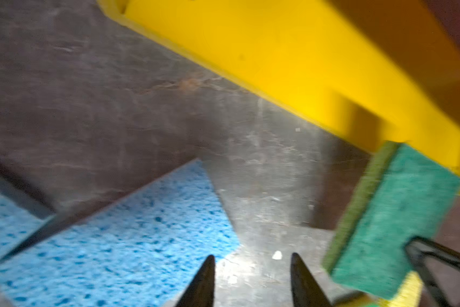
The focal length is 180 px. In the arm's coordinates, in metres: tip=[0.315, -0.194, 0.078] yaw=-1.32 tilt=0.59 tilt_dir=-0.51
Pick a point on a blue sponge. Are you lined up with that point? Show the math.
Blue sponge: pixel (106, 271)
Where the gripper would land: (222, 226)
Gap right in the image ≈ -0.074 m
Gap up in the image ≈ -0.015 m
Image right, in the arm's axes = (cos(yaw), sin(yaw)) = (cos(-1.32), sin(-1.32)) = (0.248, -0.969)
Image up, in the arm's axes = (-sin(yaw), cos(yaw)) = (0.969, 0.248)
Move = gap right × image right + gap up × image up = -0.074 × (0.248, -0.969) + (-0.015) × (0.969, 0.248) = (-0.033, 0.068) m
New position = tip + move = (0.315, -0.194) + (-0.033, 0.068) = (0.282, -0.126) m
Length of the move = √((-0.033)² + 0.068²) = 0.076 m
Lined up (within 0.02 m)? 0.076 ≥ 0.02, so no
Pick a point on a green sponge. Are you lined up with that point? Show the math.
Green sponge: pixel (409, 203)
Where the gripper would land: (222, 226)
Gap right in the image ≈ 0.136 m
Gap up in the image ≈ 0.016 m
Image right, in the arm's axes = (cos(yaw), sin(yaw)) = (cos(-1.32), sin(-1.32)) = (0.248, -0.969)
Image up, in the arm's axes = (-sin(yaw), cos(yaw)) = (0.969, 0.248)
Move = gap right × image right + gap up × image up = 0.136 × (0.248, -0.969) + 0.016 × (0.969, 0.248) = (0.049, -0.128) m
New position = tip + move = (0.315, -0.194) + (0.049, -0.128) = (0.364, -0.322) m
Length of the move = √(0.049² + (-0.128)²) = 0.137 m
Lined up (within 0.02 m)? 0.137 ≥ 0.02, so no
